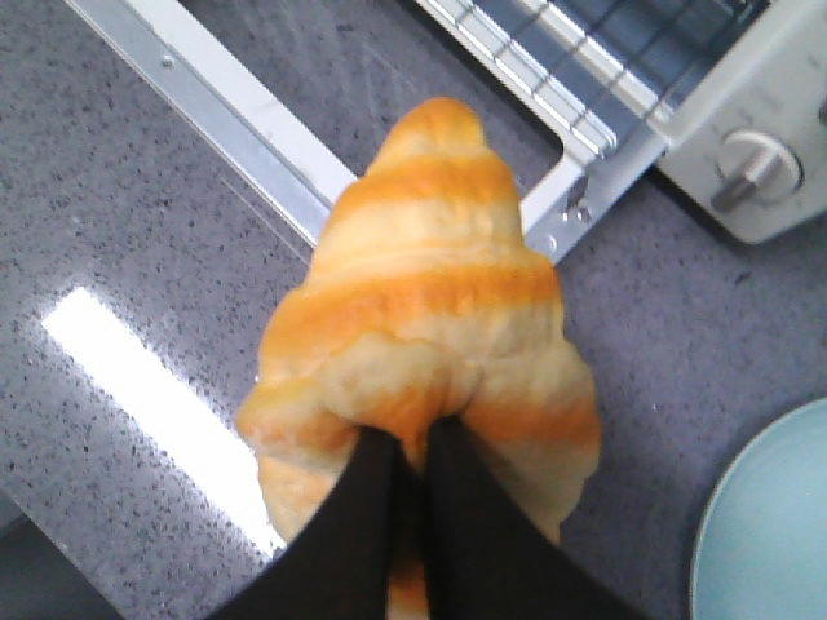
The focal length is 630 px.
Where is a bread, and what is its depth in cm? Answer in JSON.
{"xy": [433, 324], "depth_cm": 11.6}
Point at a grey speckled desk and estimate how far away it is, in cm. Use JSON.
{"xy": [118, 247], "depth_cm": 32.5}
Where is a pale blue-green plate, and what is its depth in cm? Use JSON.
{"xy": [775, 530], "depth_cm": 31.8}
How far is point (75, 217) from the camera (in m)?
0.33
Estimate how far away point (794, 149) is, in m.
0.26
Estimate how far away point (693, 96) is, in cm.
29.1
